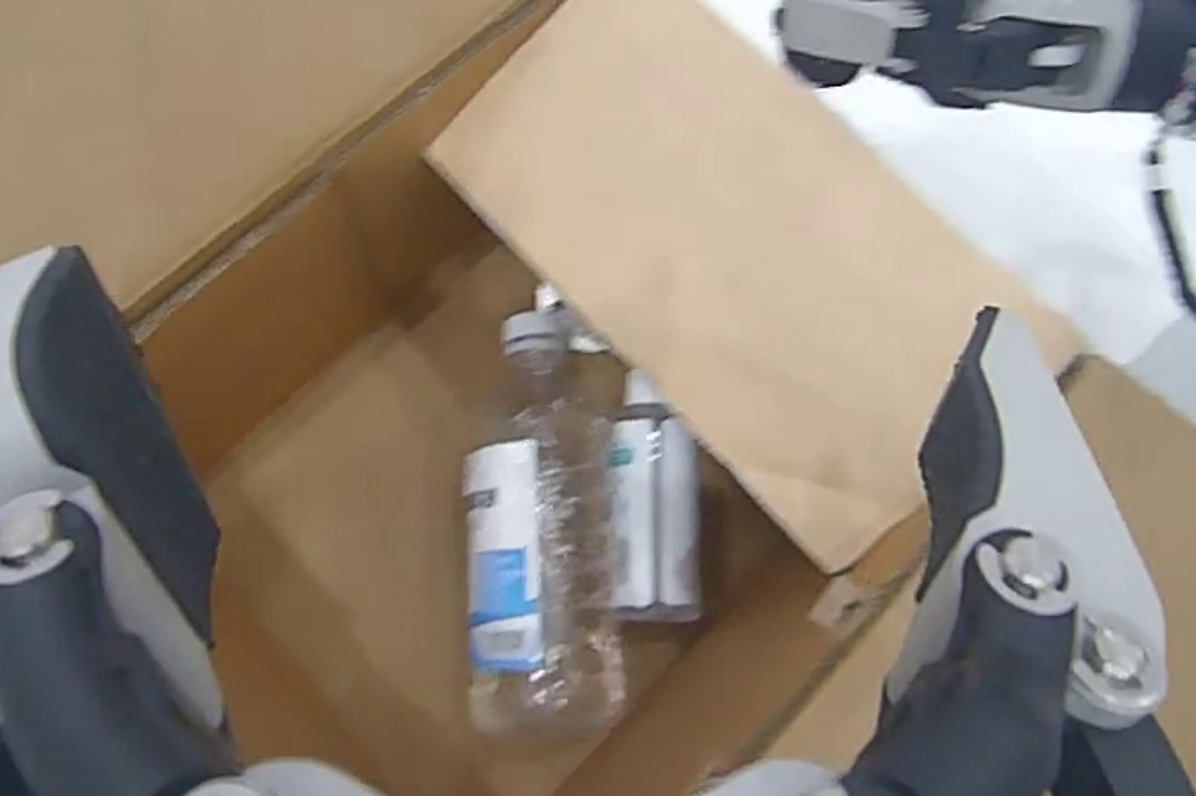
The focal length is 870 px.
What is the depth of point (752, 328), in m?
0.324
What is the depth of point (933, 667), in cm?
7.9
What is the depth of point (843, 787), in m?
0.061
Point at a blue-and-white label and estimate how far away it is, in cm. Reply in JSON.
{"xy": [498, 474], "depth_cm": 37.4}
